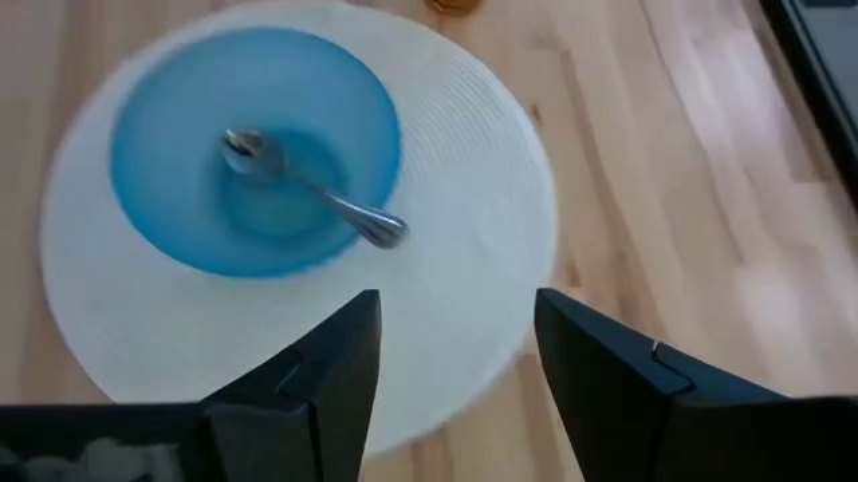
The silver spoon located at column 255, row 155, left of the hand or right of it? I'm going with left.
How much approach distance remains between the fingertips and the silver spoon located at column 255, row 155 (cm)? It's 21.4 cm.
